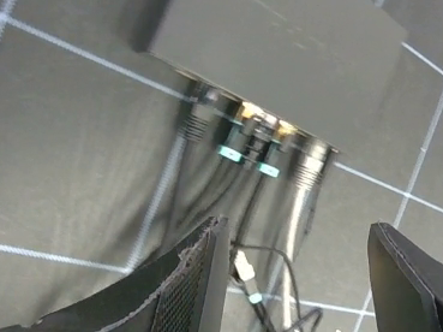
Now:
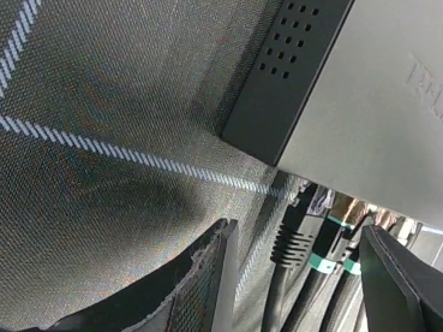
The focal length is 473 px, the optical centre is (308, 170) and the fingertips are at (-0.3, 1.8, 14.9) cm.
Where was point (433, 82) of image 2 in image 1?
[289, 23]
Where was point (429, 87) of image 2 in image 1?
[285, 25]
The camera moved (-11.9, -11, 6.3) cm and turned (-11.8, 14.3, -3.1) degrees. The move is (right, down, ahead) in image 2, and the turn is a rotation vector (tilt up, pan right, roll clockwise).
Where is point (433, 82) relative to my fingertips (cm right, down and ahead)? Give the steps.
Match in image 1: (289, 23)
Lens distortion: small
With the camera's turn undone = (289, 23) rotated by (11.8, -14.3, 3.1) degrees = (171, -107)
Shift in x = 171 - 433 = -262 px
Pixels from centre = 171 - 308 = -137 px
Depth = (focal length * move right - pixels from centre * move ahead) / shift = (473 * (-11.9) - (-137) * 6.3) / (-262) = (-5628.7 - (-863.1)) / (-262) = -4765.6 / (-262) = 18.2 cm
Right of the camera = (x - centre x) * depth / focal length = (433 - 308) * 18.2 / 473 = 4.8 cm
Down from the camera = (y - centre y) * depth / focal length = (82 - 170) * 18.2 / 473 = -3.4 cm
From the fingertips = (right, down, depth) - fingertips = (4.8, -3.4, 18.2) - (-0.3, 1.8, 14.9) = (5.1, -5.2, 3.3) cm
Would the fingertips close on that exact spot? no
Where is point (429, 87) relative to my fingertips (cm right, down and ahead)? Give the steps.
Match in image 1: (285, 25)
Lens distortion: small
With the camera's turn undone = (285, 25) rotated by (11.8, -14.3, 3.1) degrees = (166, -105)
Shift in x = 166 - 429 = -263 px
Pixels from centre = 166 - 308 = -142 px
Depth = (focal length * move right - pixels from centre * move ahead) / shift = (473 * (-11.9) - (-142) * 6.3) / (-263) = (-5628.7 - (-894.6)) / (-263) = -4734.1 / (-263) = 18.0 cm
Right of the camera = (x - centre x) * depth / focal length = (429 - 308) * 18.0 / 473 = 4.6 cm
Down from the camera = (y - centre y) * depth / focal length = (87 - 170) * 18.0 / 473 = -3.2 cm
From the fingertips = (right, down, depth) - fingertips = (4.6, -3.2, 18.0) - (-0.3, 1.8, 14.9) = (4.9, -5.0, 3.1) cm
Would the fingertips close on that exact spot? no
